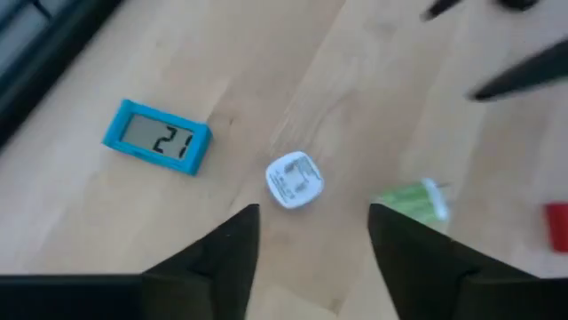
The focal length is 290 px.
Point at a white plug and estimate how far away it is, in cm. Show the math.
Position in the image: (295, 180)
Opposite edges: (270, 191), (317, 168)
Size in the image = sqrt((317 - 270)^2 + (191 - 168)^2) = 52 px
True size ≈ 3.1 cm
Distance = focal length * true size / size in the image = 290 * 3.1 / 52 = 17.3 cm
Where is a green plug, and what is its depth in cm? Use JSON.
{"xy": [412, 200], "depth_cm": 17.2}
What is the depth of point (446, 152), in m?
0.214
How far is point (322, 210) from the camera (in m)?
0.199
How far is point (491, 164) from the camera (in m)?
0.213
